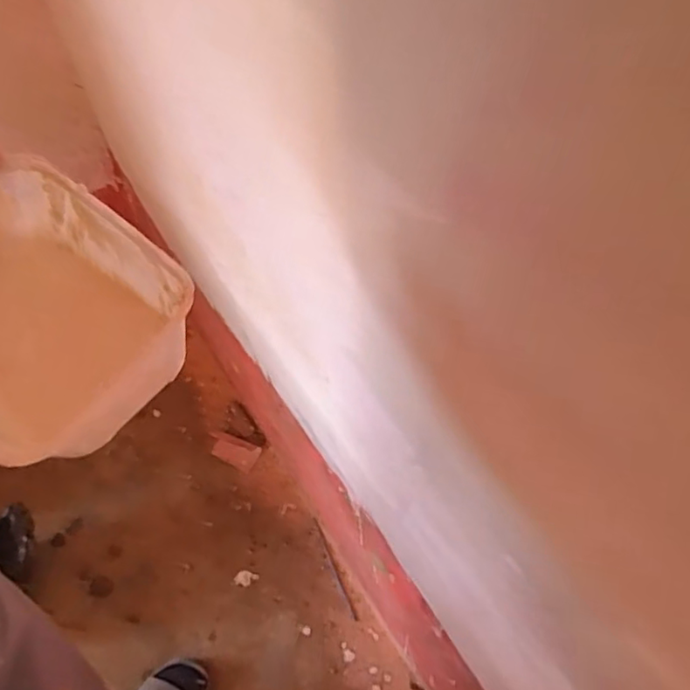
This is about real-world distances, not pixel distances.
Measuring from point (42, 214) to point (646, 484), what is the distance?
37.9cm

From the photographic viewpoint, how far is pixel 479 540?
18.37 inches

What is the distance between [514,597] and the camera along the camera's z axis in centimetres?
45.8

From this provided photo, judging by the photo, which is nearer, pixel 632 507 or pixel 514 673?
pixel 632 507

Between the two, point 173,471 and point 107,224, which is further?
point 173,471

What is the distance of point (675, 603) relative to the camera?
11.31 inches

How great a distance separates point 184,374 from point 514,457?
128.3 cm

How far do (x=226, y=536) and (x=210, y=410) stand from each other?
32.9 cm

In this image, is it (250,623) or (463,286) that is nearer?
(463,286)

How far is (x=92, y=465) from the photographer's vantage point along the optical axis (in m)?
1.411

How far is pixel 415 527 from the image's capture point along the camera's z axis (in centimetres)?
61.2

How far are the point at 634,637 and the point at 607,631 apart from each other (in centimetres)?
3.1

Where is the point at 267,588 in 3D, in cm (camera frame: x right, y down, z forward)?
(-16.1, 50.5, 119.2)

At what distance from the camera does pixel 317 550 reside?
48.54 inches

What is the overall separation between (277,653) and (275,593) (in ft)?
0.371

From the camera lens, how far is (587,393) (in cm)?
30.3

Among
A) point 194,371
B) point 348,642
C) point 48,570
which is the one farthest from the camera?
point 194,371

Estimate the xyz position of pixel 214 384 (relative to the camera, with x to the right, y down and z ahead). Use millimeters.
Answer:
(-341, 104, 1500)

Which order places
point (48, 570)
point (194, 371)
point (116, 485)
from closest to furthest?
point (48, 570), point (116, 485), point (194, 371)

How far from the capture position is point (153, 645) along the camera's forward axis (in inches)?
44.42

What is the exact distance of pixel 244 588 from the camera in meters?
1.196

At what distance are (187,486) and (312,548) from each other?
337 mm

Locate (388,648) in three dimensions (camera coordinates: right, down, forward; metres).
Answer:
(0.083, 0.586, 1.108)
